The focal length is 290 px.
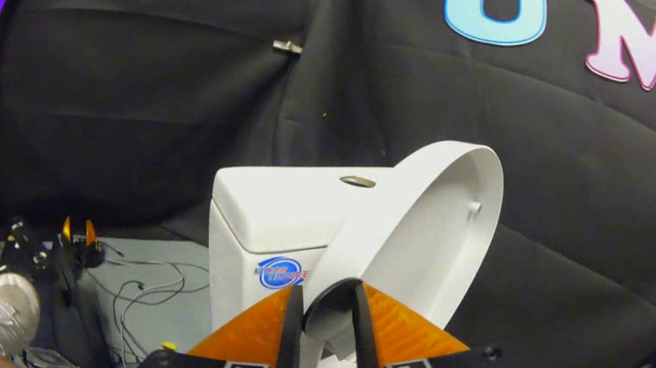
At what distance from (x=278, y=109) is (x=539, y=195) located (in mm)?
909

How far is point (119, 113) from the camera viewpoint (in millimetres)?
692

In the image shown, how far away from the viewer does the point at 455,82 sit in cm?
66.8

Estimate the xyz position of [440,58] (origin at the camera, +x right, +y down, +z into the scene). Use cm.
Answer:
(31.6, -40.1, 69.5)

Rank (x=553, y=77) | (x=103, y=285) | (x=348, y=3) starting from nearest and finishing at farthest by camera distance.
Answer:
(x=553, y=77), (x=103, y=285), (x=348, y=3)

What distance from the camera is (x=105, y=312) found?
1.827 feet

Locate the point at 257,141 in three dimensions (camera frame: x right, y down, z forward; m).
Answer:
(-0.261, -0.181, 1.044)

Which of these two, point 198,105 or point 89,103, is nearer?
point 89,103

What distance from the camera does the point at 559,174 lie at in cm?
47.8

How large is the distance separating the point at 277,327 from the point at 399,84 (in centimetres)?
84.4

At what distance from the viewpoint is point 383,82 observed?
0.844 meters

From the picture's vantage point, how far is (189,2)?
646 mm

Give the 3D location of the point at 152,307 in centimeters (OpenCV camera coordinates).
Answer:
(-50.5, 41.6, 64.8)

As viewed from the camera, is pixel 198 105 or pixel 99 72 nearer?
pixel 99 72

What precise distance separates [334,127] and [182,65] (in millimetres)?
583

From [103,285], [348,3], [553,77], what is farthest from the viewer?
[348,3]

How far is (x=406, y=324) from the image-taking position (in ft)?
0.330

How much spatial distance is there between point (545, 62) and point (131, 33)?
1123 millimetres

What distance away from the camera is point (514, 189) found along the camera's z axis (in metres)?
0.558

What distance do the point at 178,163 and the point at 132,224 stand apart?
0.356 metres

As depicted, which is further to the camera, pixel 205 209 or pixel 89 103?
pixel 205 209

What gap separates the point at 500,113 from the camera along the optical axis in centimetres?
58.2

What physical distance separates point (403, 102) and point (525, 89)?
0.363 metres
